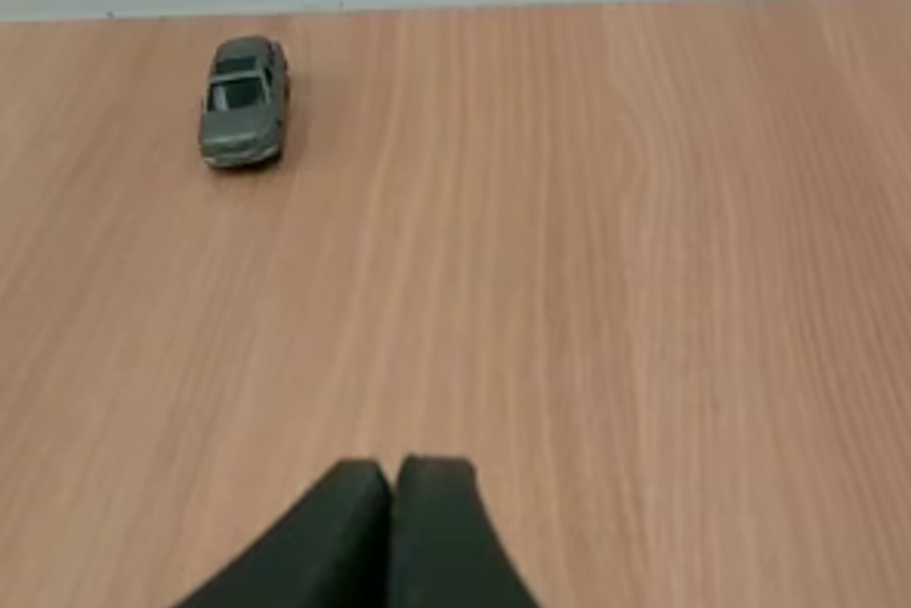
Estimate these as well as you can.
How far away from the viewer does the toy car sit?
40.3 cm
Ignore everything else; how wide is the toy car?
2.9 cm
